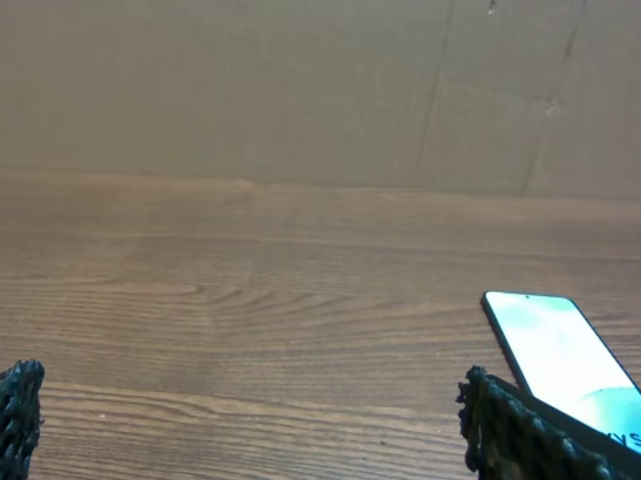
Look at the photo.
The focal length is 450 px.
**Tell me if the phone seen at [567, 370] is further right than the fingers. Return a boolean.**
True

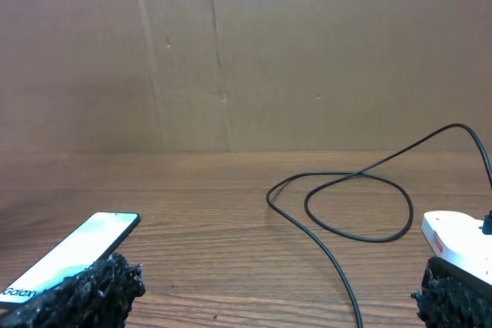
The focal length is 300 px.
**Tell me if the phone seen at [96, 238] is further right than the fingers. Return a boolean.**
False

